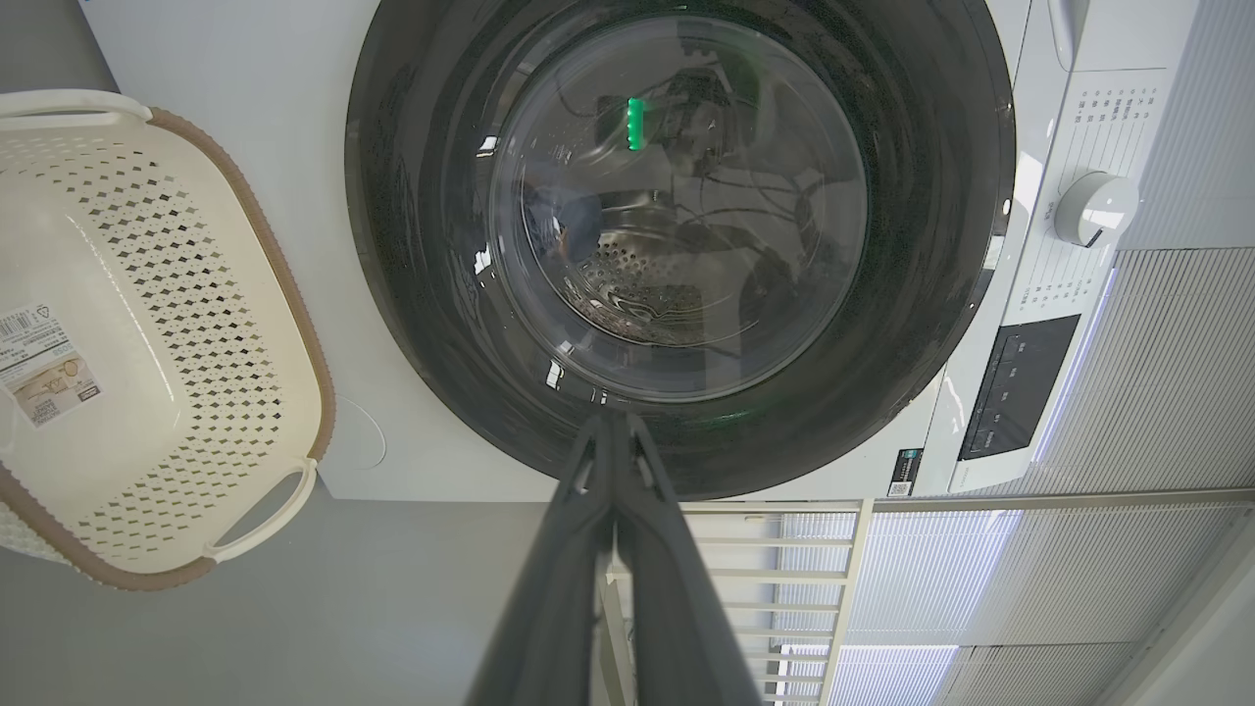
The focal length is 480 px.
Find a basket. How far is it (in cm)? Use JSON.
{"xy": [168, 395], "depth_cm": 40.0}
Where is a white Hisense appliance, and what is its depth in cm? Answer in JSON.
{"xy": [742, 219], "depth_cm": 37.6}
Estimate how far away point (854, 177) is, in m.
0.338
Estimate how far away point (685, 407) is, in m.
0.412
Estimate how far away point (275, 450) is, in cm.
39.5
